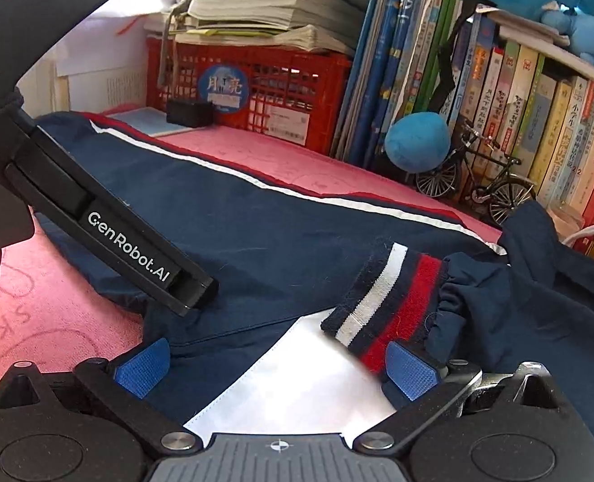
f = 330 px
depth from camera for the surface at (282, 426)
(in centimetres) -> 11.6 centimeters.
At what distance from the camera does the surface at (427, 45) appear? (in centimetres) -> 32.6 centimeters.
How far from the camera would you say the surface at (379, 192) is? (in centimetres) -> 36.2 centimeters.
